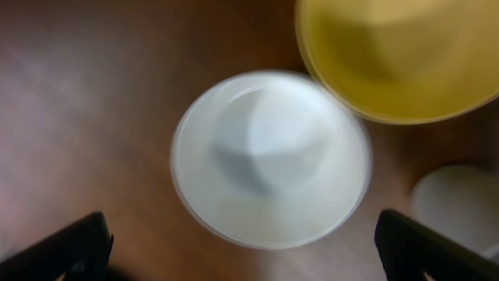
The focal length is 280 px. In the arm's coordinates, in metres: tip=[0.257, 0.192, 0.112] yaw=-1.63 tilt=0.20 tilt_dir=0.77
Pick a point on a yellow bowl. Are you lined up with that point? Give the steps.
Yellow bowl: at (409, 34)
Where the gripper would land: (269, 120)
Gap right in the picture ≈ 0.087 m
Gap up in the picture ≈ 0.062 m
Picture right, in the arm's axes = (cos(yaw), sin(yaw)) = (cos(-1.63), sin(-1.63)) = (-0.059, -0.998)
Picture up, in the arm's axes = (-sin(yaw), cos(yaw)) = (0.998, -0.059)
Move = gap right × picture right + gap up × picture up = 0.087 × (-0.059, -0.998) + 0.062 × (0.998, -0.059) = (0.057, -0.090) m
New position = tip + move = (0.257, 0.192) + (0.057, -0.090) = (0.314, 0.102) m
Distance to move = √(0.057² + (-0.090)²) = 0.107 m
Lined up (within 0.02 m)? 0.107 ≥ 0.02, so no
